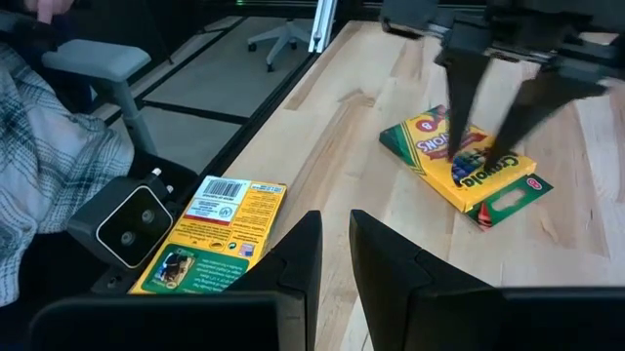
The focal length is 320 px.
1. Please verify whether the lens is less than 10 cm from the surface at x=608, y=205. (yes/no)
no
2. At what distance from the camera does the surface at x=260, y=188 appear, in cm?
approx. 24.9 cm
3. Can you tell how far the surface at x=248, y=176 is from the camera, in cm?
approx. 27.6 cm
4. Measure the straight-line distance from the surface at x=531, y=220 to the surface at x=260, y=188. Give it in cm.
approx. 19.2 cm
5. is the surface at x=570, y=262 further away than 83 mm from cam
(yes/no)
yes
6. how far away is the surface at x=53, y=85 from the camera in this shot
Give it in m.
approx. 0.686 m
